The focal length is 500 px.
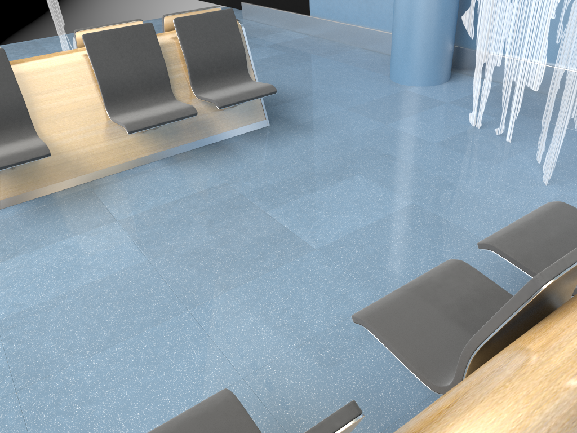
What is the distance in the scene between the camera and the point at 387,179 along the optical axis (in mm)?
3245

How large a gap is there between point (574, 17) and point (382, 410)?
232 cm

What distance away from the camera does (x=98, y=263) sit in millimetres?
2632

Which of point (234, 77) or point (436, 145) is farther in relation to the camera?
point (234, 77)

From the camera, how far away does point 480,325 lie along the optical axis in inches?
62.5

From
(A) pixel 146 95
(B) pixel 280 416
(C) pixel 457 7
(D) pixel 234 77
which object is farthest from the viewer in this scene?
(C) pixel 457 7

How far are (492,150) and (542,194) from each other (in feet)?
2.10

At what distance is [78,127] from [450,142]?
2.63m

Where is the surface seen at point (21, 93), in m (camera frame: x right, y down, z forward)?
(-1.70, -0.78, 3.18)

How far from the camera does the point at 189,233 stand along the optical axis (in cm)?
283

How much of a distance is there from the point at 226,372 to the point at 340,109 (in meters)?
2.93

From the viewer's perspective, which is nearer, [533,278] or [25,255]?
[533,278]

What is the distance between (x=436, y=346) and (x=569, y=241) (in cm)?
80

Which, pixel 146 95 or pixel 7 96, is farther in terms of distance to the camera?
pixel 146 95

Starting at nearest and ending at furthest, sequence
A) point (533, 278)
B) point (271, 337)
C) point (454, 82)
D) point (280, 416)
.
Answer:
point (533, 278), point (280, 416), point (271, 337), point (454, 82)

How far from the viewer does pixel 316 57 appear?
5.84 m

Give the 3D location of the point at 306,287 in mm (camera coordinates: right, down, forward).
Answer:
(84, 337, 2379)

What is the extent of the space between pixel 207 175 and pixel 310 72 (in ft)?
7.96

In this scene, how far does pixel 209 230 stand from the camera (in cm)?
284

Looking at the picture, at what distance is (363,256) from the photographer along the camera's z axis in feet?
8.40

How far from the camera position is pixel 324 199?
306cm

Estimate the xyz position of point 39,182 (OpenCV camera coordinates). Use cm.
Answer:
(-164, -22, 329)

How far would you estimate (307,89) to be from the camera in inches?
191
